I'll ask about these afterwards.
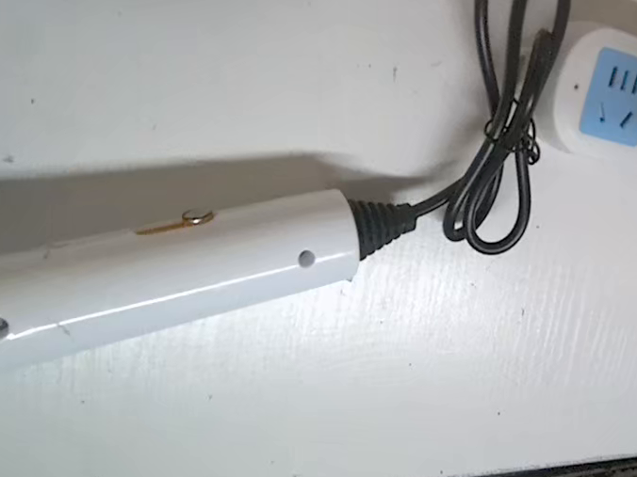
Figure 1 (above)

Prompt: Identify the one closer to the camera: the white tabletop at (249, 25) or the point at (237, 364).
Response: The white tabletop at (249, 25).

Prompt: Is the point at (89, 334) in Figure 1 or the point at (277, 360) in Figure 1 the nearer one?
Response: The point at (89, 334) in Figure 1.

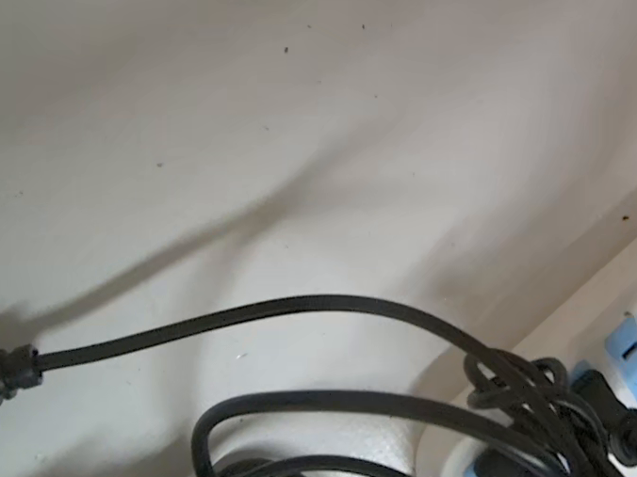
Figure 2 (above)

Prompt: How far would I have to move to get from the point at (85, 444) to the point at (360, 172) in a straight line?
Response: 11.8 centimeters.

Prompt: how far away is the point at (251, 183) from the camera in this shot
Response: 22.2 centimeters.

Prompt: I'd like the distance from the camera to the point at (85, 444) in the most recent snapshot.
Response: 22.4 centimeters.

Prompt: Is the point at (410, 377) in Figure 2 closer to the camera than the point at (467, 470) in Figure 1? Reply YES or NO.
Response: YES.

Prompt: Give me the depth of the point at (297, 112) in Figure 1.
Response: 24.1 centimeters.

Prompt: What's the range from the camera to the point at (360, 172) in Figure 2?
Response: 22.6 centimeters.

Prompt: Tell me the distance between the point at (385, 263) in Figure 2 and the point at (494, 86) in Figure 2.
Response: 7.5 centimeters.

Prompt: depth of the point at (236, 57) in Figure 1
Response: 23.0 centimeters.

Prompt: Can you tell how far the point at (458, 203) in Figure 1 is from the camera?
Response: 25.5 centimeters.

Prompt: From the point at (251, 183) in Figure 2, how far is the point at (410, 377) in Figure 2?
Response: 8.7 centimeters.

